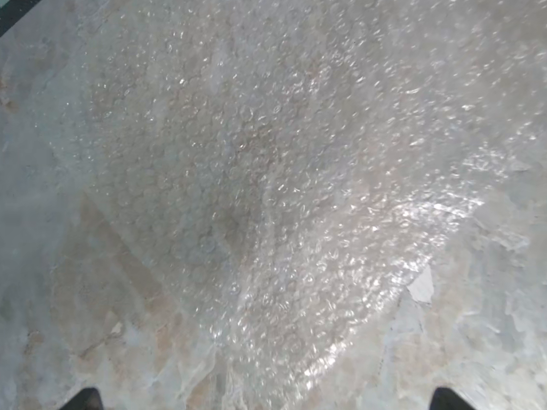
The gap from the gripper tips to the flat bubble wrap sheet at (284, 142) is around 149 mm.
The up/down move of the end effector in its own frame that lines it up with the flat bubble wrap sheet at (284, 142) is 31 mm up.
